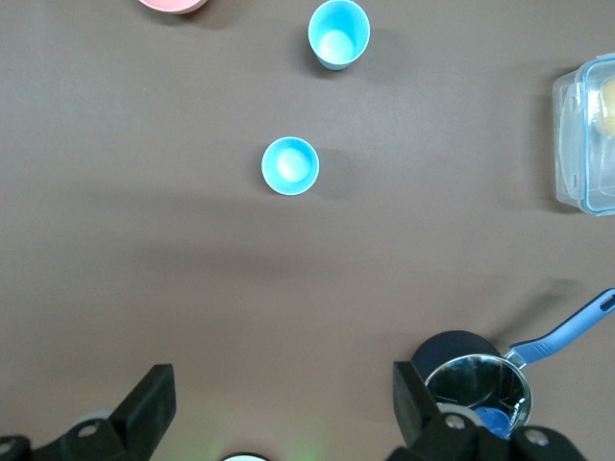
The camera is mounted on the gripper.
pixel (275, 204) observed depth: 23 inches
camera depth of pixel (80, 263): 24 inches
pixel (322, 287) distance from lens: 24 inches
